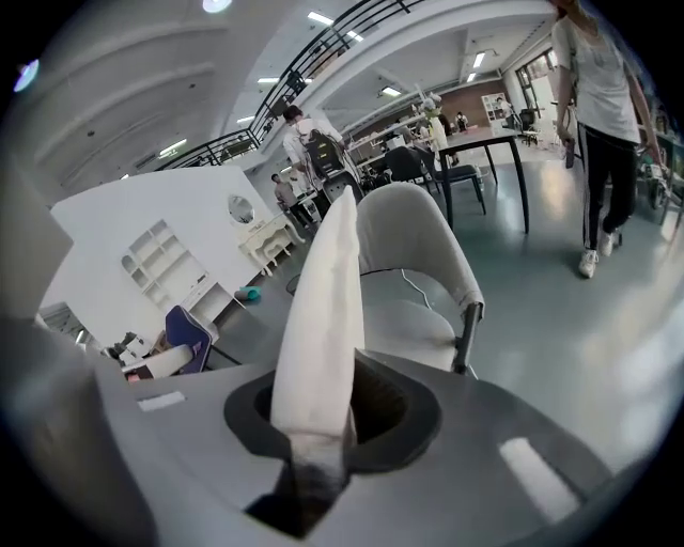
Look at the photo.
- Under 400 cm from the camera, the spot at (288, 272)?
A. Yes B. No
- A.
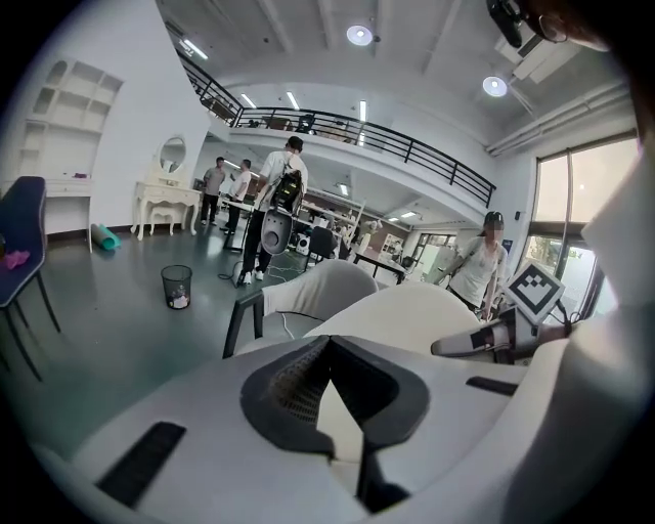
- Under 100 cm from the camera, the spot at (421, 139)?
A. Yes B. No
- B.
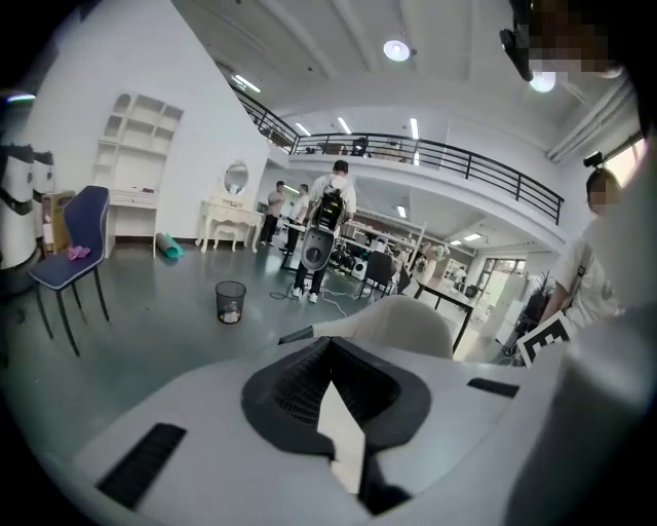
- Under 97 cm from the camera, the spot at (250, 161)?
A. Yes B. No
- B.
